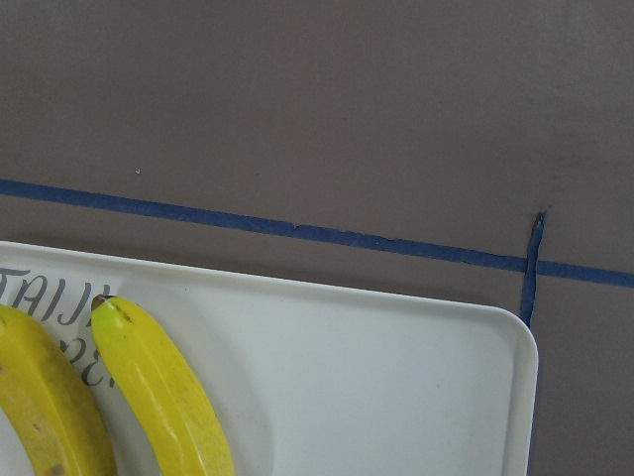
Q: Depth to the surface at (240, 348), please.
A: 303 millimeters
Q: Estimate the camera's range to the surface at (93, 265).
A: 299 millimeters
Q: Camera distance of the surface at (86, 437)?
A: 271 millimeters
Q: how far the surface at (86, 437) from the surface at (595, 376)
A: 333 millimeters
Q: What's the depth to the surface at (595, 376)?
A: 317 millimeters
Q: depth of the surface at (197, 280)
A: 303 millimeters
